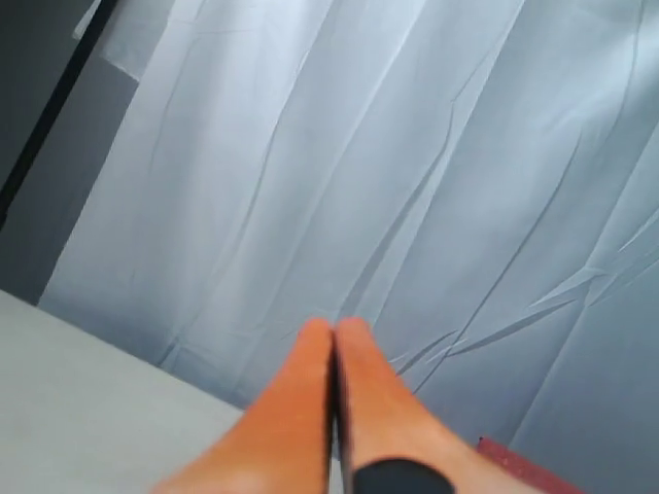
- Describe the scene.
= A tilted view shows a plain pale surface in front of a large, creased, whitish-grey sheet hanging like a curtain. Blurry orange gripper fingers poke in at the bottom, with a bit of something red at the lower right. A dark pole and a darker grey area are visible at the upper left.
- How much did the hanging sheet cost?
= The photo gives no way to tell what the sheet cost.
- Say how far the pale curtain at (432,154) is from the spot at pixel (605,26). (in millimetres)
= 294
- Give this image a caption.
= Orange gripper fingers in front of a pale surface and a creased hanging sheet.
- The spot at pixel (320,450) from the spot at pixel (140,363), distance? (in millimetres)
= 696
